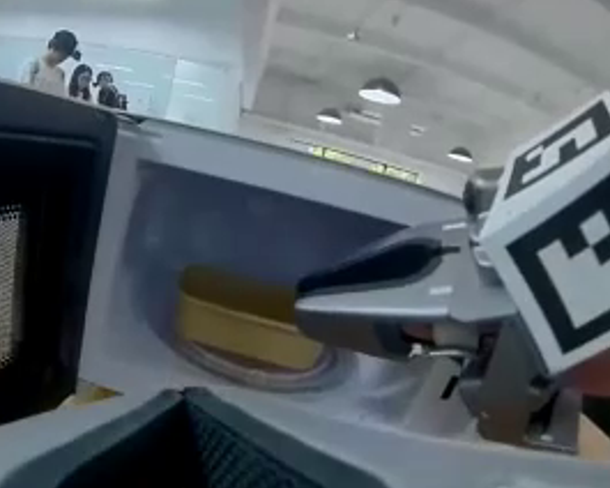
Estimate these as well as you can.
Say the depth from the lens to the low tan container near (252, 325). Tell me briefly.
The depth is 1.0 ft.
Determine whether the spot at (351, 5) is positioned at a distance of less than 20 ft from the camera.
Yes
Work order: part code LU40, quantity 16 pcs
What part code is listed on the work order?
LU40
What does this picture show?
It shows a robot gripper at a yellowish-tan container inside what appears to be an open microwave.
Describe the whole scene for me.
A metal robot gripper reaches into what looks like an open microwave, where a yellowish-tan container sits on a round plate. A white cube with black square marker patterns is mounted at the right. Behind it is a bright room with hanging lamps and a few people at the upper left.
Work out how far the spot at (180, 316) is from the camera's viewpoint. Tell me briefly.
Roughly 0.9 ft from the viewpoint.
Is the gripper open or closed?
The gripper at the right looks nearly closed, with its jaws at the edge of the tan container.
